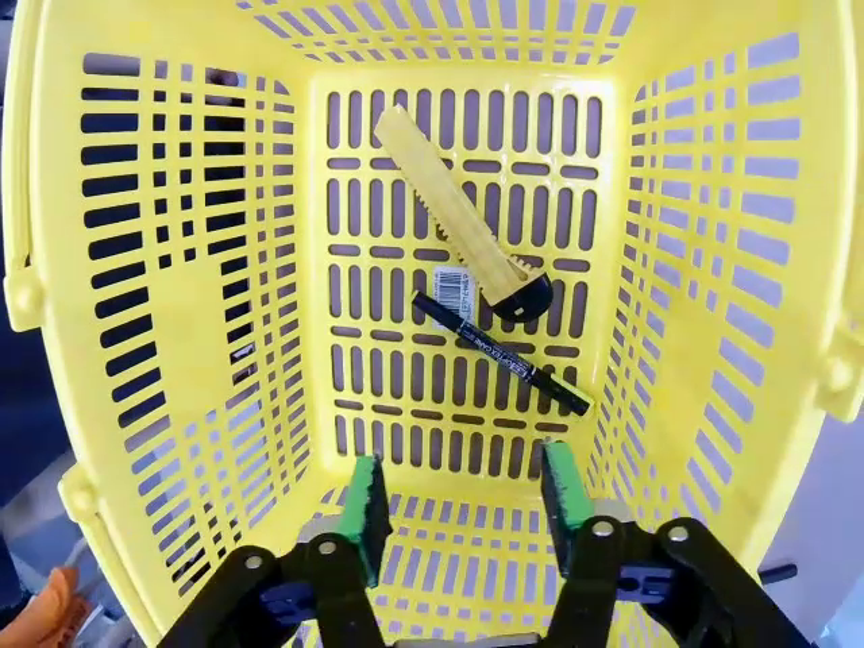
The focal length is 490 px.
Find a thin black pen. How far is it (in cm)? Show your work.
Pixel: (500, 354)
Edges: (416, 296), (586, 410)
Span in the image = √((586 − 416)² + (410 − 296)²) = 205 px
True span ≈ 12.6 cm
Distance from the camera = focal length × true span ÷ span in the image = 490 × 12.6 ÷ 205 = 30.1 cm
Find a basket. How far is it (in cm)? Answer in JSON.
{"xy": [177, 338], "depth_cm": 20.2}
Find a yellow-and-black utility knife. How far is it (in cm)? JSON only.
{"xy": [454, 215], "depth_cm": 26.5}
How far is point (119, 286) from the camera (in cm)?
16.6
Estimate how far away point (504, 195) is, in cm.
26.7
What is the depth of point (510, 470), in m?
0.324
